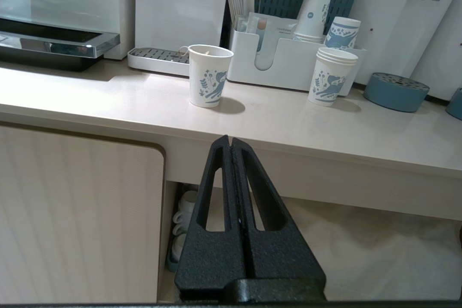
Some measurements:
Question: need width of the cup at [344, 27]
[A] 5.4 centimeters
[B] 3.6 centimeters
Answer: A

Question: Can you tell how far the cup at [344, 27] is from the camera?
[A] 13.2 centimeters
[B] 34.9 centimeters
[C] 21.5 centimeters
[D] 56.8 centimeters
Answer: D

